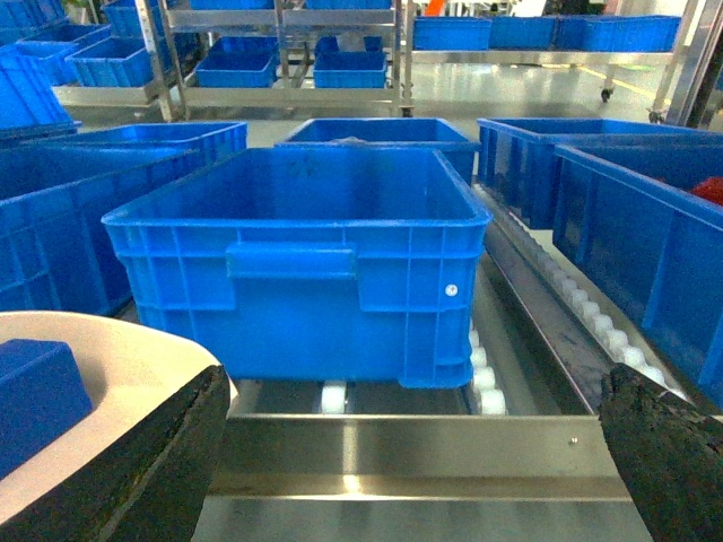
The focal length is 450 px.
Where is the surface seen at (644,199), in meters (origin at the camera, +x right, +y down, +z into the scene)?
(0.314, -0.094, 0.514)

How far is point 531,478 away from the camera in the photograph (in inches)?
15.00

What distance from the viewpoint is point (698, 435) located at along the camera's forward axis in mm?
76

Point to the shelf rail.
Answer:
(429,446)

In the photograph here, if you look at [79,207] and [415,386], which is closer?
[415,386]

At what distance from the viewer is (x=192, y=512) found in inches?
3.38

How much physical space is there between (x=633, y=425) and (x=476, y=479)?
12.96 inches

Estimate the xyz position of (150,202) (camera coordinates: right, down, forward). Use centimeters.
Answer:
(-21.0, -7.6, 43.5)

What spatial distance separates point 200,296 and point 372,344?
15.6 centimetres

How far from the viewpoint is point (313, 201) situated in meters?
0.783

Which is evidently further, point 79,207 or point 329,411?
point 79,207

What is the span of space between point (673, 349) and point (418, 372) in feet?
0.918

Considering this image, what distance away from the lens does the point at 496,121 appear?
3.613 ft

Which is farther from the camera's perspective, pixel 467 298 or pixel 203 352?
pixel 467 298

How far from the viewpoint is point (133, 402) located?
0.914ft

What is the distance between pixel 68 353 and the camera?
262mm

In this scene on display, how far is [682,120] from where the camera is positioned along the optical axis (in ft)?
3.331
